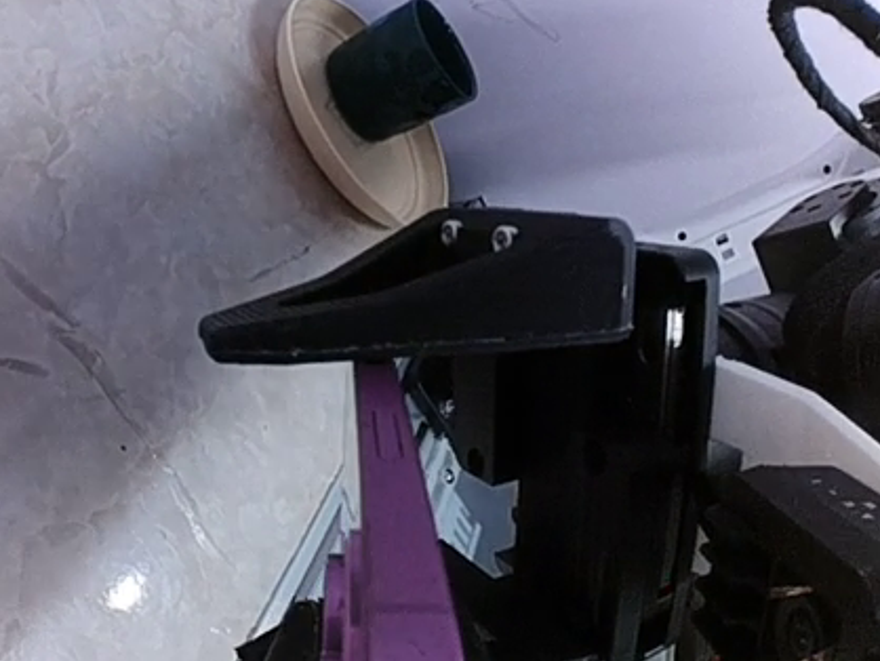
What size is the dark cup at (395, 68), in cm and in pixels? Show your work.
Actual size ≈ 8.2 cm
Opposite edges: (373, 23), (422, 123)
Apparent size = √((422 - 373)² + (123 - 23)²) = 111 px
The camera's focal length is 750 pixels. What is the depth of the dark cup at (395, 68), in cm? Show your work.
Distance = focal length × actual size / apparent size = 750 × 8.2 / 111 = 55.4 cm
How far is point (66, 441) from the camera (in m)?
0.26
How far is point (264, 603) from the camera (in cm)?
30.4
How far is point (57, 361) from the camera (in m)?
0.27
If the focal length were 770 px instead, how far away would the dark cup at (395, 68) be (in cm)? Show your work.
Distance = focal length × actual size / apparent size = 770 × 8.2 / 111 = 56.9 cm
